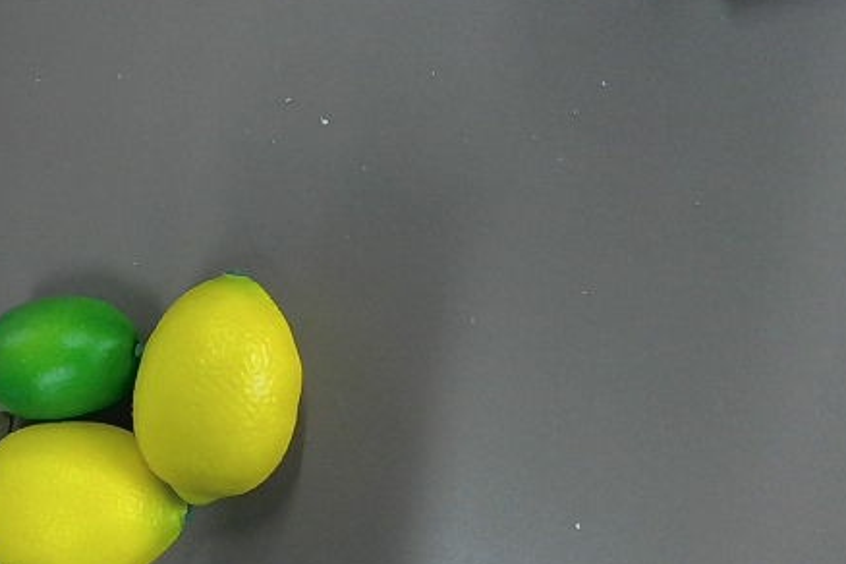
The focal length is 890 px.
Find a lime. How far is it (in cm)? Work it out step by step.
Position in the image: (58, 358)
Endpoints: (57, 298), (57, 418)
Apparent size = 418 − 298 = 120 px
Physical size ≈ 5.0 cm
Depth = focal length × physical size ÷ apparent size = 890 × 5.0 ÷ 120 = 37.1 cm
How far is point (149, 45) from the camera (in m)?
0.416
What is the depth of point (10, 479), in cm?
36.0
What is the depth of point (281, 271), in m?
0.397
